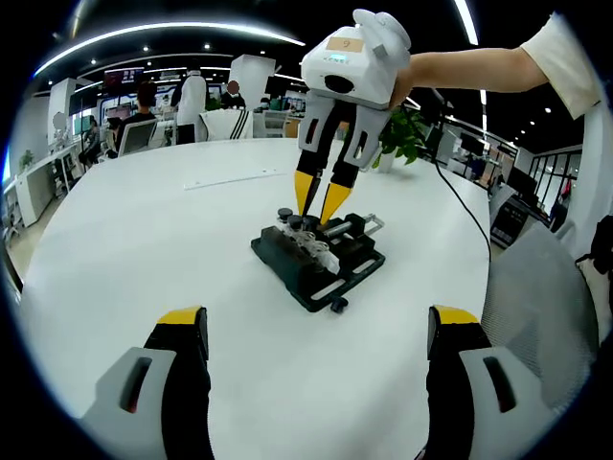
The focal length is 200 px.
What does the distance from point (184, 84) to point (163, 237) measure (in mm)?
2090

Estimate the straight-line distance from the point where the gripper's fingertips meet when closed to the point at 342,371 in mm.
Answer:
84

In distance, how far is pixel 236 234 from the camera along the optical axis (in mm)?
300

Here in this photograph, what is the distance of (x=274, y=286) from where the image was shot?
22.7 cm

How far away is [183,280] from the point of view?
0.201 metres

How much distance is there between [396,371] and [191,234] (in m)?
0.327

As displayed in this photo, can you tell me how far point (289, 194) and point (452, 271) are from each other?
0.380m

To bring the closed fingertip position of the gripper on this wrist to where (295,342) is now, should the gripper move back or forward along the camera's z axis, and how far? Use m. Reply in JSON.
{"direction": "forward", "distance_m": 0.053}

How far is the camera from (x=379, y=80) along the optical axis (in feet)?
0.365

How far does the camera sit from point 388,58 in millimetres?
100

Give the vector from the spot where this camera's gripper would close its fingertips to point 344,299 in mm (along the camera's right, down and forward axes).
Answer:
(30, 23, 92)

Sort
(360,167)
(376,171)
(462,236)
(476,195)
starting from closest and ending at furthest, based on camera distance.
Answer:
(360,167), (462,236), (376,171), (476,195)

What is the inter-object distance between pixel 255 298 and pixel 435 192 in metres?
0.817

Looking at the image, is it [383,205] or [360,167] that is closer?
[360,167]

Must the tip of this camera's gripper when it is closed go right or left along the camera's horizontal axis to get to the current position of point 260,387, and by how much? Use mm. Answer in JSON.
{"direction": "left", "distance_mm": 47}

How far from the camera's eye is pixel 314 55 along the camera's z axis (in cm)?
10.2

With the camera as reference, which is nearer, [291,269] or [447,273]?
[291,269]

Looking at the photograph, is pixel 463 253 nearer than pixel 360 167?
No

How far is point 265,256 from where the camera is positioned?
247mm

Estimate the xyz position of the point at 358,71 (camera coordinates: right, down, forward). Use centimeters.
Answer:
(2.9, -9.7, 10.0)

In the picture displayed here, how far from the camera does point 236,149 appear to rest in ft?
2.555

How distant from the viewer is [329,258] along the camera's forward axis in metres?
0.215

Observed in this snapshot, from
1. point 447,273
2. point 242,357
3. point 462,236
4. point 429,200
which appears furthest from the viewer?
point 429,200

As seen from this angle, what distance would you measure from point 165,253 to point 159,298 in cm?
8.1

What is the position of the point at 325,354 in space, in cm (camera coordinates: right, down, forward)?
(1.1, 12.2, 16.1)

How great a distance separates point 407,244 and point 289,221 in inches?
9.38

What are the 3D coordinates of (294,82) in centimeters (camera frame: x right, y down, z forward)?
(-56.7, -422.9, 503.1)
